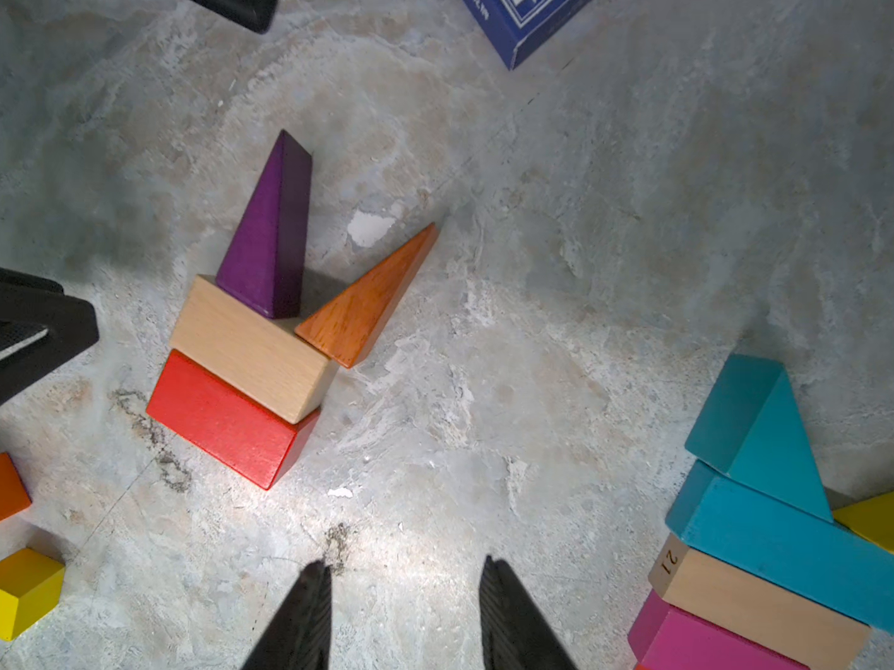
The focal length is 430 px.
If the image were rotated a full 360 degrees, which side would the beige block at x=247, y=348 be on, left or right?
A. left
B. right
A.

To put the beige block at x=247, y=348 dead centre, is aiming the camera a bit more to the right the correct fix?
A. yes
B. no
B.

